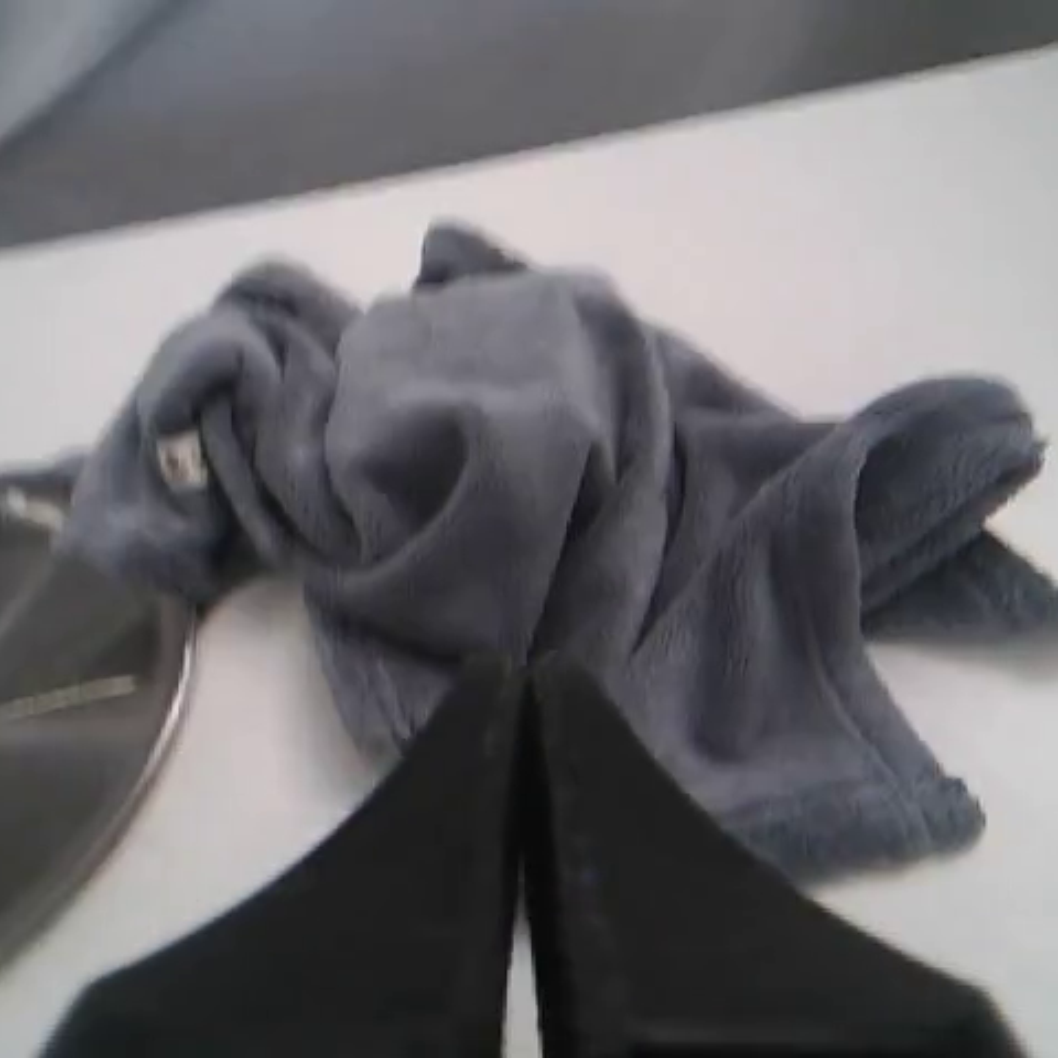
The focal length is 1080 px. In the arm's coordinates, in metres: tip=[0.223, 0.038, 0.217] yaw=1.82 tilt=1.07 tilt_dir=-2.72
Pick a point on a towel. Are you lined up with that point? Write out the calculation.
Towel: pixel (470, 417)
Going straight down, the gripper lands: below the image
Gap right in the image ≈ -0.057 m
Gap up in the image ≈ 0.202 m
Image right, in the arm's axes = (cos(yaw), sin(yaw)) = (cos(1.82), sin(1.82)) = (-0.247, 0.969)
Image up, in the arm's axes = (-sin(yaw), cos(yaw)) = (-0.969, -0.247)
Move = gap right × image right + gap up × image up = -0.057 × (-0.247, 0.969) + 0.202 × (-0.969, -0.247) = (-0.182, -0.105) m
New position = tip + move = (0.223, 0.038) + (-0.182, -0.105) = (0.041, -0.067) m
Length of the move = √((-0.182)² + (-0.105)²) = 0.210 m
Lined up (within 0.02 m)? 0.210 ≥ 0.02, so no
